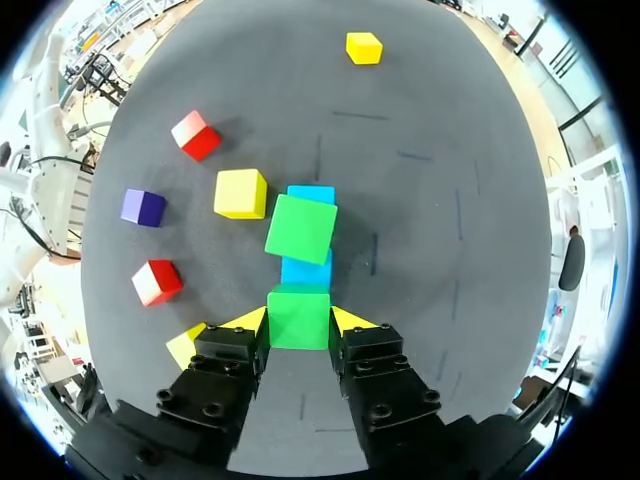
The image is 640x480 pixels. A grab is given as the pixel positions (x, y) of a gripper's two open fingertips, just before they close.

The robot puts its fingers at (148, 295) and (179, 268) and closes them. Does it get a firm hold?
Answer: Yes

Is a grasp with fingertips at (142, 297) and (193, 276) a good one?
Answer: Yes

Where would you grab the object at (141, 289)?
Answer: [[155, 311], [175, 251]]

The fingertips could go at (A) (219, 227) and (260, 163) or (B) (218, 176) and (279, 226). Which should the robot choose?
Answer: A

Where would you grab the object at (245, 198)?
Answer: [[245, 244], [248, 159]]

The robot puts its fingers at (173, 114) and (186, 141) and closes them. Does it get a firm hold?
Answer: No

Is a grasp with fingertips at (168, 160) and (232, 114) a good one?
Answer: Yes

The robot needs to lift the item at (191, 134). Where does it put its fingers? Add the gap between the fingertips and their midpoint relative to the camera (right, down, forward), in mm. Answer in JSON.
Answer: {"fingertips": [[180, 158], [220, 121]], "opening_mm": 52, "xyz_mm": [-99, -87, 165]}

